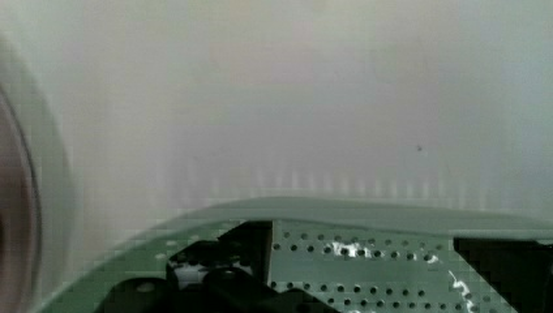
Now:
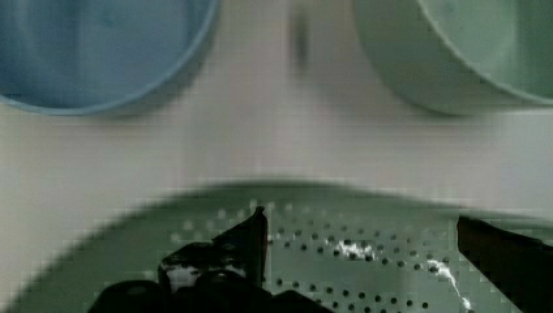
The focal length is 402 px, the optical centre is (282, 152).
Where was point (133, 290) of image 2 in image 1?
on the gripper
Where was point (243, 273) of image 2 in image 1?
on the gripper
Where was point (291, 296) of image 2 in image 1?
on the gripper
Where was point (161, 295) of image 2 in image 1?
on the gripper
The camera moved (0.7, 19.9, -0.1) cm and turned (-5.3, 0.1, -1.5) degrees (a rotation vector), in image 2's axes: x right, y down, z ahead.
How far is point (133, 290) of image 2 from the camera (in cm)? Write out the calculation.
In image 1: it moves with the camera, so can't triangulate
Estimated depth ≈ 9.6 cm
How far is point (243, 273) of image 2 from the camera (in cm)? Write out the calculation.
In image 1: it moves with the camera, so can't triangulate
Estimated depth ≈ 10.9 cm
